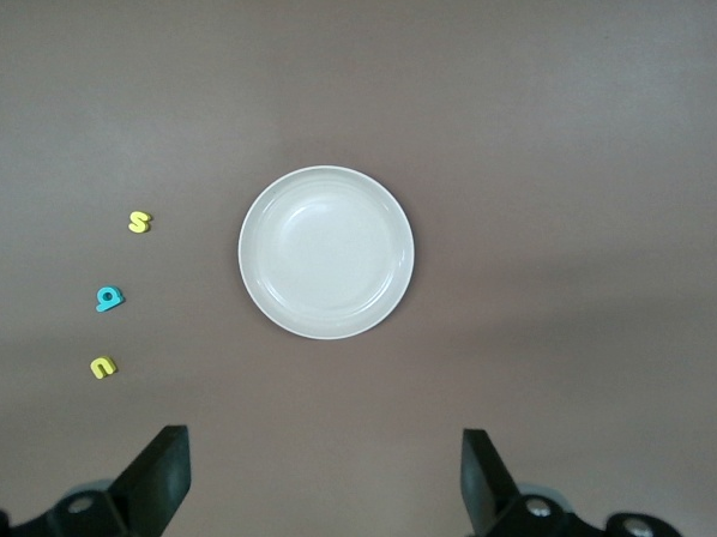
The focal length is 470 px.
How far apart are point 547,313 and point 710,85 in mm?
312

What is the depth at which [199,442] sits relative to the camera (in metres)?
0.591

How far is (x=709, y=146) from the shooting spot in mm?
527

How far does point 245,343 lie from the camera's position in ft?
1.865

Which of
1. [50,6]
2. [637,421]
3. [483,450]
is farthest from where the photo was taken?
[637,421]

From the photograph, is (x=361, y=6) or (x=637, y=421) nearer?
(x=361, y=6)

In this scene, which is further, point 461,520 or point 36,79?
point 461,520

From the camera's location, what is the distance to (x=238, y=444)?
591 millimetres

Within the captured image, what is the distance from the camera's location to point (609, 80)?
51.6 centimetres

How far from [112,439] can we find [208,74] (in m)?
0.465

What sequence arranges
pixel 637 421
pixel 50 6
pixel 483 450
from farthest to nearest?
pixel 637 421
pixel 50 6
pixel 483 450

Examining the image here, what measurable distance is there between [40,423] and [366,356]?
42.5 centimetres

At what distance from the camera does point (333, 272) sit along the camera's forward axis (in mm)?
548

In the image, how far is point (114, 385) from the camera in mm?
578

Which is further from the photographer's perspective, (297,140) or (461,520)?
(461,520)

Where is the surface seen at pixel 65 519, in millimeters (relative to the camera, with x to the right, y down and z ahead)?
(-64, 55, 100)

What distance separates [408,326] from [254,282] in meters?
0.190

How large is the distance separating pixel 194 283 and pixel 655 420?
0.598m

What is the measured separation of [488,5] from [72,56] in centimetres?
46.2

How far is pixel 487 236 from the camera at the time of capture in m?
0.545

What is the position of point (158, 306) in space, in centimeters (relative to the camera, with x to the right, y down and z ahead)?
(-24.2, 4.6, 56.0)

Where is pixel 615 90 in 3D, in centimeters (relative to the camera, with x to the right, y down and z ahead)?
(28.9, -20.1, 51.7)

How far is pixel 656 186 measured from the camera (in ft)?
1.754
